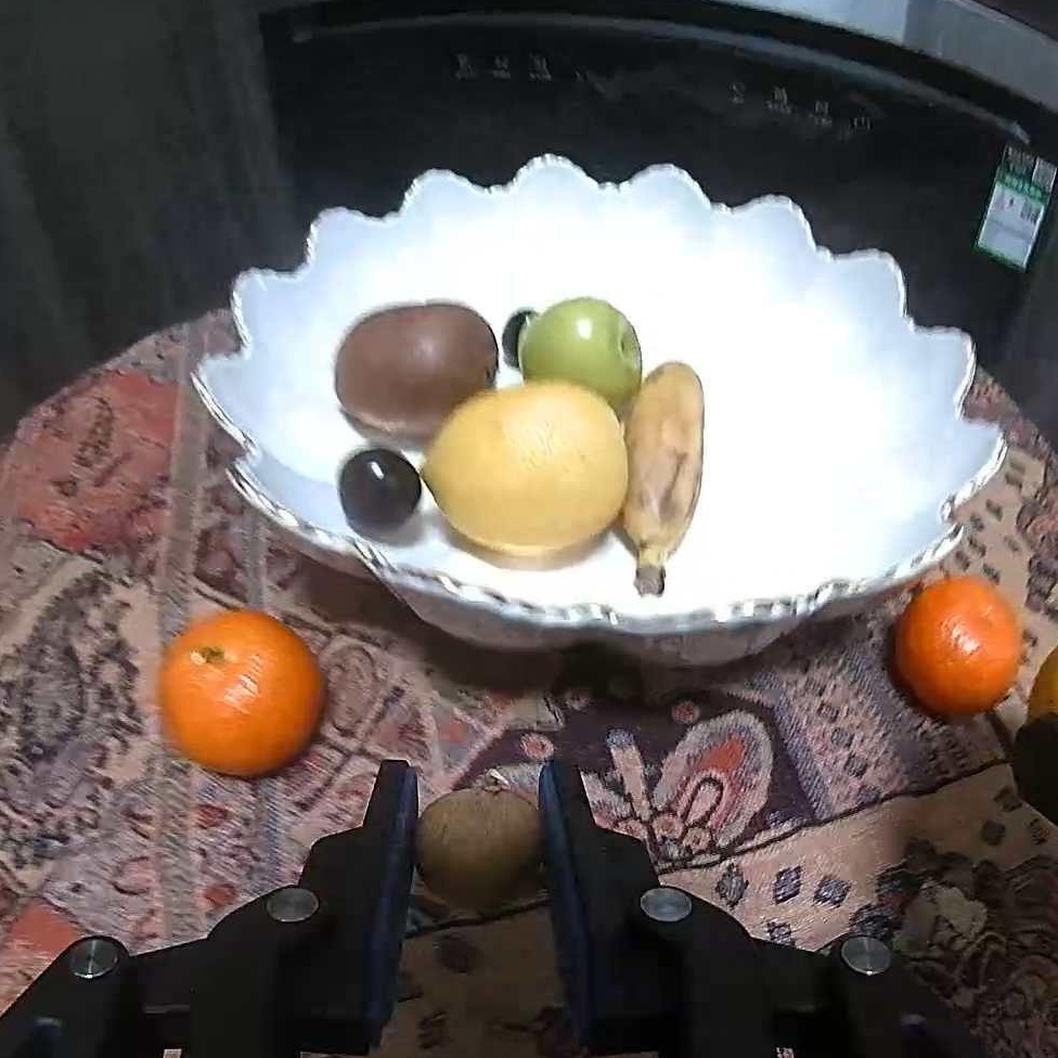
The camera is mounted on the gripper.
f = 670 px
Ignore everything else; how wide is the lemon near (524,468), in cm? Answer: 6.0
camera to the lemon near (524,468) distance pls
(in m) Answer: 0.187
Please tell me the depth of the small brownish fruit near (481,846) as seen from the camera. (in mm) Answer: 109
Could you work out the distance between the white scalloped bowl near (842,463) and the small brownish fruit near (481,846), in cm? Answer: 21.0
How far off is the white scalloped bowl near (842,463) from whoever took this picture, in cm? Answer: 22.9
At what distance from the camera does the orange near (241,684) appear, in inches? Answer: 6.7
